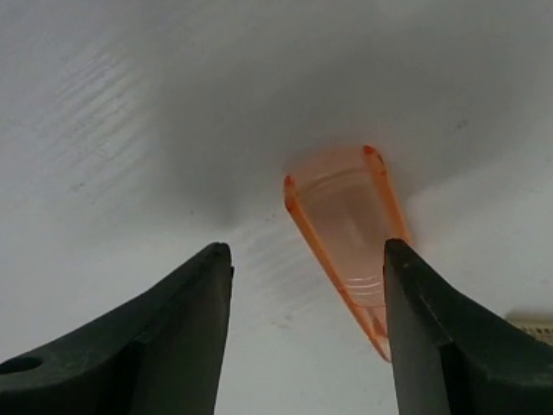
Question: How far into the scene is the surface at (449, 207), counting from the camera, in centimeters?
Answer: around 16.3 centimeters

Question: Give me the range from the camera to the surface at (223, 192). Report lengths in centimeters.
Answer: around 15.4 centimeters

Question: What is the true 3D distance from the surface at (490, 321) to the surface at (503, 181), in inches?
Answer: around 3.1 inches

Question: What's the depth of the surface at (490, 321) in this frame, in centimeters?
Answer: around 9.0 centimeters

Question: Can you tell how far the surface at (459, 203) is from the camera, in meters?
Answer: around 0.162 meters

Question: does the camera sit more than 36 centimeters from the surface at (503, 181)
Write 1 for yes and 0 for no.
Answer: 0

